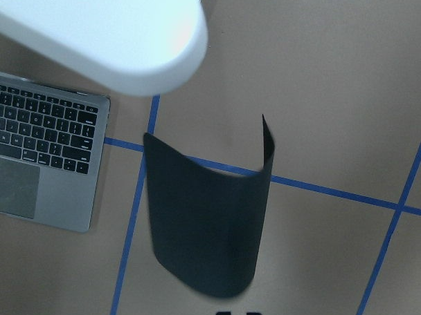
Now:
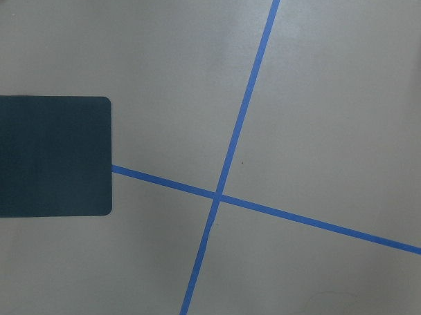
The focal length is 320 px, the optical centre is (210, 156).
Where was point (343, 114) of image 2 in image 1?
out of view
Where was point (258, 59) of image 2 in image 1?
out of view
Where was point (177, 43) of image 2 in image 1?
[368, 62]
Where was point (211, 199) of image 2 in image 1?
[393, 210]
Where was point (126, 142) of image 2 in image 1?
[316, 161]
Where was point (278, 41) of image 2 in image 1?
out of view
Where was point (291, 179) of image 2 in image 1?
out of view
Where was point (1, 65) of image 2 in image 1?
[201, 97]
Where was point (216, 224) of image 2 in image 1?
[396, 231]
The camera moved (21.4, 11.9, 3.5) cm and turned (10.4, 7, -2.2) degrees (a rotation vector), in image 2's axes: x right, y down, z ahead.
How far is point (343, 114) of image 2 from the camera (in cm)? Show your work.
Match in image 1: out of view, so can't triangulate
Depth ~ 47.4 cm
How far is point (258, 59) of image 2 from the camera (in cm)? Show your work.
Match in image 1: out of view, so can't triangulate
Depth ~ 46.1 cm
